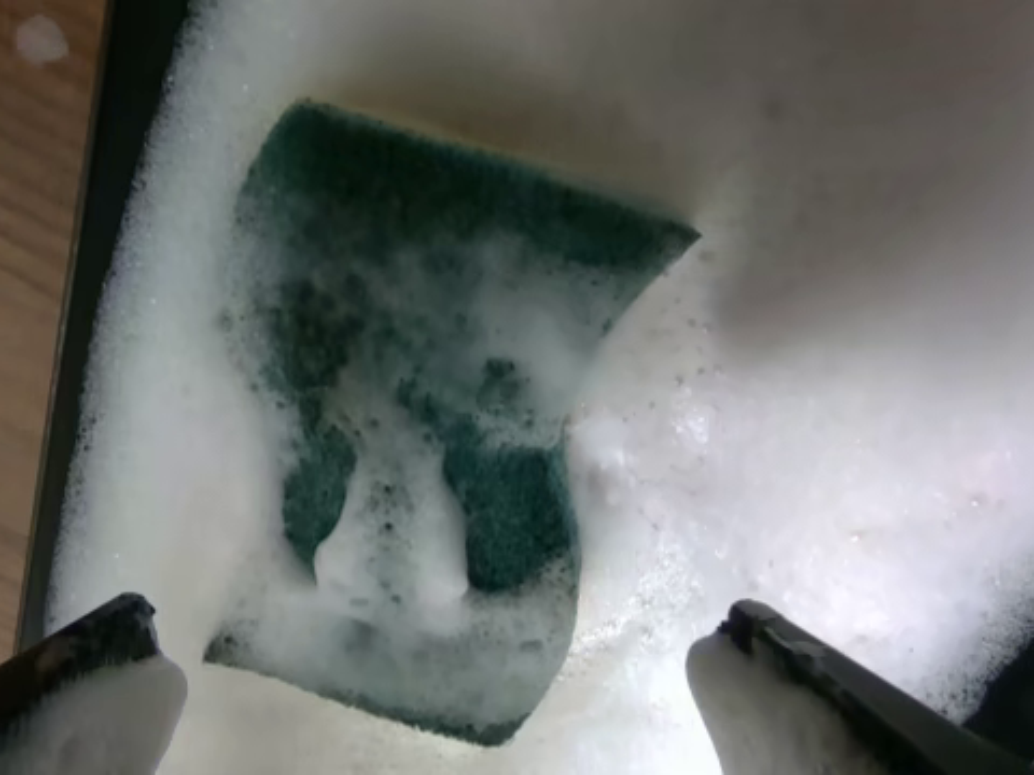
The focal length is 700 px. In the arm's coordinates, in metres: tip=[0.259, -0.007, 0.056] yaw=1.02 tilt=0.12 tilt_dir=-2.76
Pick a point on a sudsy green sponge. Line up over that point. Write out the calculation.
Sudsy green sponge: pixel (431, 451)
Where the gripper would land: (449, 503)
Offset right in the picture ≈ -0.003 m
Offset up in the picture ≈ 0.010 m
Picture right, in the arm's axes = (cos(yaw), sin(yaw)) = (cos(1.02), sin(1.02)) = (0.523, 0.852)
Picture up, in the arm's axes = (-sin(yaw), cos(yaw)) = (-0.852, 0.523)
Move = offset right · picture right + offset up · picture up = -0.003 · (0.523, 0.852) + 0.010 · (-0.852, 0.523) = (-0.010, 0.003) m
New position = tip + move = (0.259, -0.007) + (-0.010, 0.003) = (0.249, -0.004) m
Distance to move = √((-0.010)² + 0.003²) = 0.010 m
Already lined up (within 0.02 m)? 0.010 < 0.02, so yes
